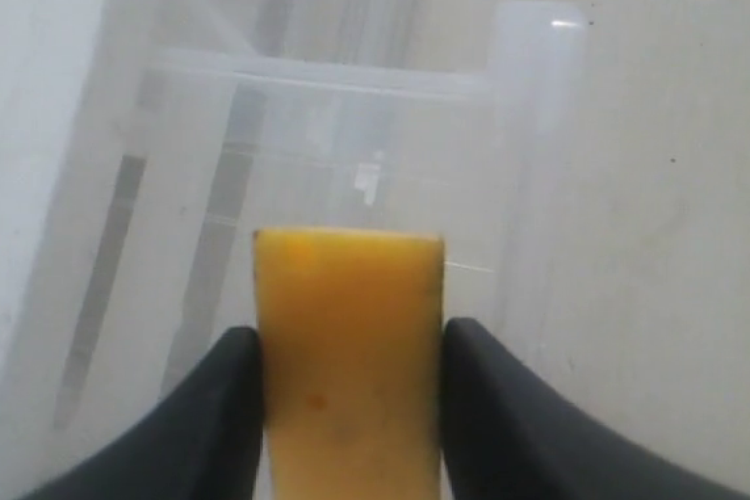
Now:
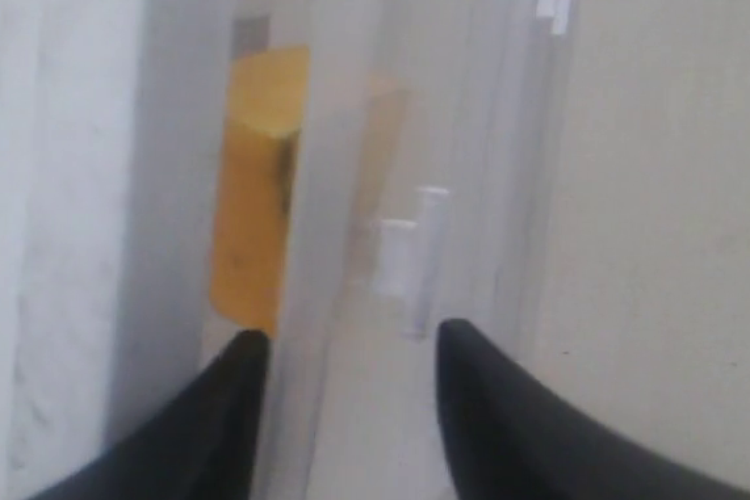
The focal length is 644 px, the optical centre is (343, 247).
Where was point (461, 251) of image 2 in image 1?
hidden
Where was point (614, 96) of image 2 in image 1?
hidden
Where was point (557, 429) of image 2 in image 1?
on the gripper
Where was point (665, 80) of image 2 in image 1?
hidden
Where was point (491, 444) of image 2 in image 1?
on the gripper
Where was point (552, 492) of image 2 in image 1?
on the gripper
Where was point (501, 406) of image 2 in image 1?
on the gripper
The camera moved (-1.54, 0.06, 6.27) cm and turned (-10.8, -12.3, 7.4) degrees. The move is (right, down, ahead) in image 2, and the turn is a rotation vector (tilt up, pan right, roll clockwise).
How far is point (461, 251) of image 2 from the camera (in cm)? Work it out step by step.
Match in image 1: hidden, so can't triangulate
Estimated depth ≈ 31.5 cm
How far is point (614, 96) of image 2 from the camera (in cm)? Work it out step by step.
Match in image 1: hidden, so can't triangulate
Estimated depth ≈ 28.2 cm
